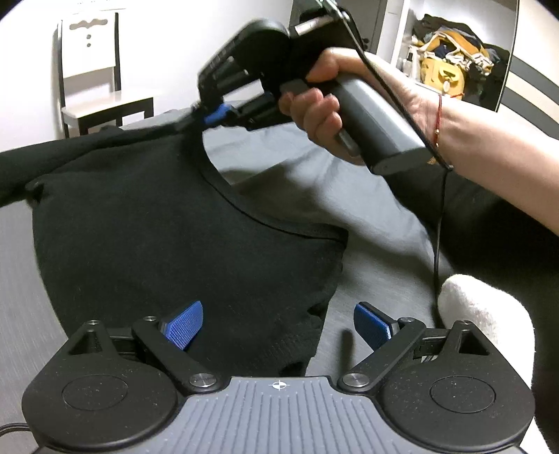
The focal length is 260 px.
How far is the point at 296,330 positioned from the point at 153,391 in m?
0.100

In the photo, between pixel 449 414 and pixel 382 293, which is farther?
pixel 382 293

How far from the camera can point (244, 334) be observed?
0.137 m

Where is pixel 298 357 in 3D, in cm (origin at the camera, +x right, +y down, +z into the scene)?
(1.2, 6.1, 13.0)

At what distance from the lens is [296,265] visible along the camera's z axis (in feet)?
0.614

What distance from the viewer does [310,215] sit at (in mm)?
246

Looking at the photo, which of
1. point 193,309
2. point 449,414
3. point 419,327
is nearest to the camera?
point 449,414

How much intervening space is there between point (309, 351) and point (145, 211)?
166 mm

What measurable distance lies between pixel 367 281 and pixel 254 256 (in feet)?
0.285

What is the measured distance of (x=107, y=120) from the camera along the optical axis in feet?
2.678

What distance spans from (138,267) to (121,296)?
27 millimetres

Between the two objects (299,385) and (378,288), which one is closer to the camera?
(299,385)

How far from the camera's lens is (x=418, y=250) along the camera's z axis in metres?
0.236

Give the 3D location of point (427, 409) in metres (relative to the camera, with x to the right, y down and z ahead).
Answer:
(0.036, 0.040, 0.045)

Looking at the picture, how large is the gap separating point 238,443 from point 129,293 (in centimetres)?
13.8

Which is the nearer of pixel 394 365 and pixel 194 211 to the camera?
pixel 394 365

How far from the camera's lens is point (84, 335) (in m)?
0.077

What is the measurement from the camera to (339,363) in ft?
0.444

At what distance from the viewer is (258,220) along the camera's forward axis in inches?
8.45

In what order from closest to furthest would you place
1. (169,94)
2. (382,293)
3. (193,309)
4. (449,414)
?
1. (449,414)
2. (193,309)
3. (382,293)
4. (169,94)

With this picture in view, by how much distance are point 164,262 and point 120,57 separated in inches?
61.28

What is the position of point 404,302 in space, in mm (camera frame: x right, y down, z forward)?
(96, 45, 178)

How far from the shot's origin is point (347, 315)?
163mm
